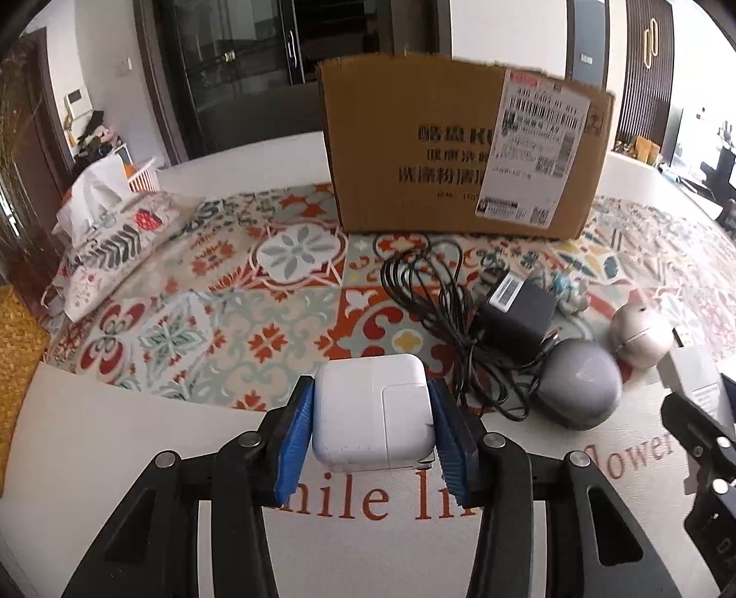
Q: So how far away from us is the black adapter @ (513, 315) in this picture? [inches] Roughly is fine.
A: 6 inches
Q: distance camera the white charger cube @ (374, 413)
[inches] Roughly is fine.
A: 4 inches
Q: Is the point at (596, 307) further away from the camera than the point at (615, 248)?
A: no
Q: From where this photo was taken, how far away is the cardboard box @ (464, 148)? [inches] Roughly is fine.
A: 8 inches
